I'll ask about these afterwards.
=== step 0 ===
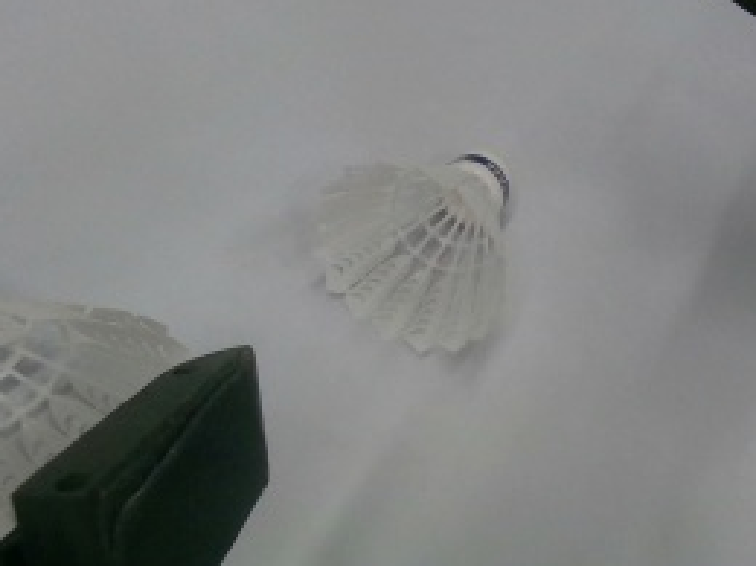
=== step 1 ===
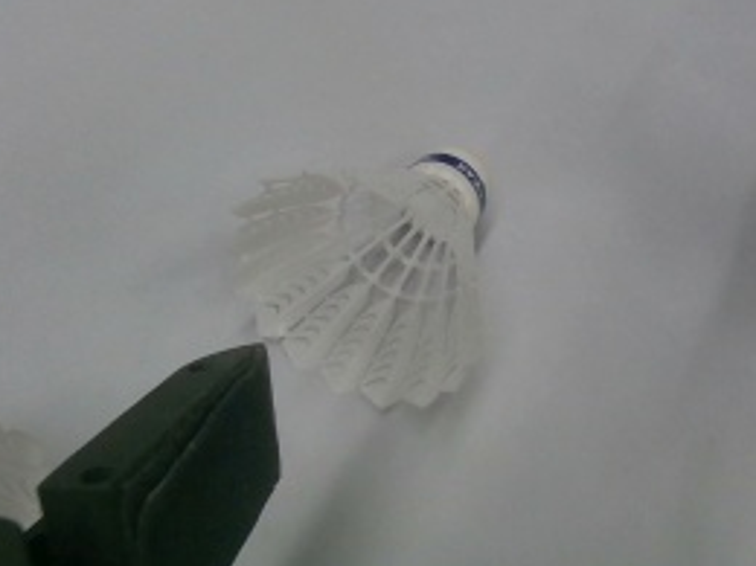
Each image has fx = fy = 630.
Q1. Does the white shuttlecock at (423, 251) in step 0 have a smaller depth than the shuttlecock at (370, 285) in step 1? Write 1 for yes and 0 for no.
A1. 0

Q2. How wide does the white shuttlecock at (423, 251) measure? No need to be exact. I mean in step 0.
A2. 7 cm

